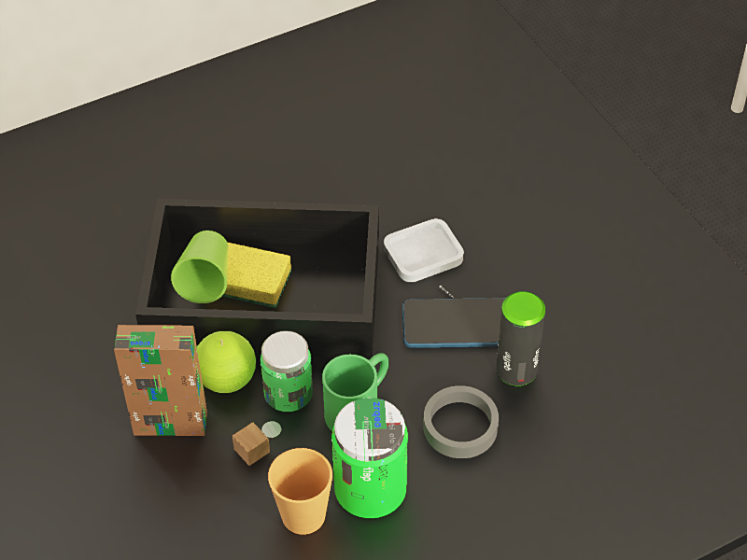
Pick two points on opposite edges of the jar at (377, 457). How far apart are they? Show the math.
Actual size ~ 8.4 cm
Opposite edges: (333, 457), (406, 457)
Size in the image = 406 - 333 = 73 px
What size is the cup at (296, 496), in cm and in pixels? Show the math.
Actual size ~ 10.1 cm
Opposite edges: (290, 530), (305, 448)
Size in the image = sqrt((305 - 290)**2 + (530 - 448)**2) = 83 px
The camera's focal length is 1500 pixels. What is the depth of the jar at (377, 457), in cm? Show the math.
Depth = focal length * actual size / size in the image = 1500 * 8.4 / 73 = 172.6 cm
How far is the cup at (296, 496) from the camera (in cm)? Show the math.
Depth = focal length * actual size / size in the image = 1500 * 10.1 / 83 = 182.5 cm
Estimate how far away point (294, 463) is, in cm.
176.2
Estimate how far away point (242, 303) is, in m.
1.999
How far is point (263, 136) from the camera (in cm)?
220.3
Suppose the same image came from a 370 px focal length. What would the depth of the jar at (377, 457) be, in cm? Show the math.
Depth = focal length * actual size / size in the image = 370 * 8.4 / 73 = 42.6 cm
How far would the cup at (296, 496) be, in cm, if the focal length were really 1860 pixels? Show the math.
Depth = focal length * actual size / size in the image = 1860 * 10.1 / 83 = 226.3 cm
